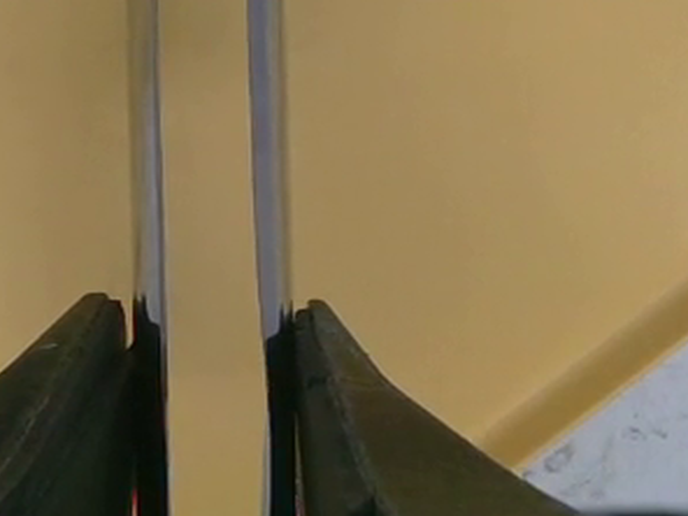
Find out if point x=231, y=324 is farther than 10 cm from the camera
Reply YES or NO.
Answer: YES.
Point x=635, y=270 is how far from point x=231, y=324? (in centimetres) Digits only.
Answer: 11
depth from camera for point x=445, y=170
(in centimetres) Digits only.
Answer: 25
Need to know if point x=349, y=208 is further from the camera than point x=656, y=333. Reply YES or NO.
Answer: NO.
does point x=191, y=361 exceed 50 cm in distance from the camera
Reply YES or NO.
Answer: NO.
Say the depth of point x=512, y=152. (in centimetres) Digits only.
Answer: 25
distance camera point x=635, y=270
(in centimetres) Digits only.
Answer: 28
